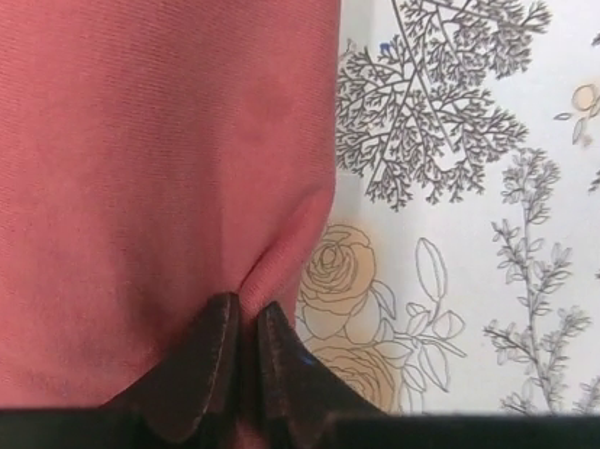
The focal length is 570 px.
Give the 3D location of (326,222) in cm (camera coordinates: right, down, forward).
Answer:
(0.7, 0.0, 14.9)

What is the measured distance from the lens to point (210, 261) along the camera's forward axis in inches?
5.42

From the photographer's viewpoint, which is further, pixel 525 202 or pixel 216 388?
pixel 525 202

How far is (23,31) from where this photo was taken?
0.378ft

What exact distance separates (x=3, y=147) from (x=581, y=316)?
0.174 metres

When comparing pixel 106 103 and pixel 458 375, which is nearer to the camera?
pixel 106 103

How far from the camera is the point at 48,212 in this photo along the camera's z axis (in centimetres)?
12.3

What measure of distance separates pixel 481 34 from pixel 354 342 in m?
0.096

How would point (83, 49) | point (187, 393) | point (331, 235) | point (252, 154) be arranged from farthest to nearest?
point (331, 235) > point (252, 154) > point (83, 49) > point (187, 393)

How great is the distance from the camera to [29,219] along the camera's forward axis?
123 mm

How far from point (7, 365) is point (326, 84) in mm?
103

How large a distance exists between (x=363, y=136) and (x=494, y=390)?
0.092 metres

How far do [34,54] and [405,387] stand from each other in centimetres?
13.8

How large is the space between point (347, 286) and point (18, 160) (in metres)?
0.096

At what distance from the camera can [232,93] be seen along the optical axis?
0.133 metres

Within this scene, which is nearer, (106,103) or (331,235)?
(106,103)

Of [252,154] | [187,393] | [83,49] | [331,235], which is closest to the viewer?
[187,393]

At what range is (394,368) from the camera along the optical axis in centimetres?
17.6

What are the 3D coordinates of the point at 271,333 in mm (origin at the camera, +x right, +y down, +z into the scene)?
(-6, 22, 116)

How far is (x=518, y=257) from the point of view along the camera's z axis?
179 mm

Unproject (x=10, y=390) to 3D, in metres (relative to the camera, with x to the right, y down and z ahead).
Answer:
(-0.071, 0.041, 0.133)

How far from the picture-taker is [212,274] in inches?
5.44

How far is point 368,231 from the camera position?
0.168m
